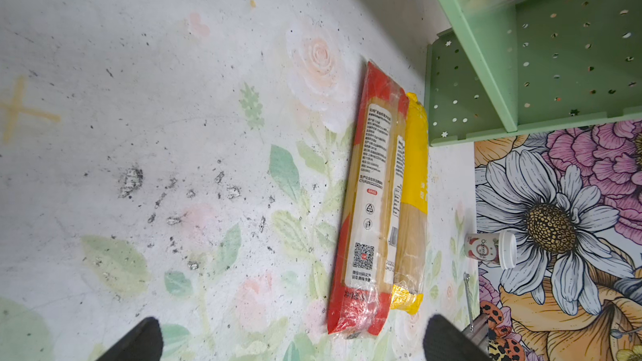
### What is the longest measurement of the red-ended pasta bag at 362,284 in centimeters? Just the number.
27.2

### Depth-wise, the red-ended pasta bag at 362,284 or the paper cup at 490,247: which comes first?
red-ended pasta bag

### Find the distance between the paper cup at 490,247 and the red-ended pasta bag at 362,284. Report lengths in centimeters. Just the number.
42.5

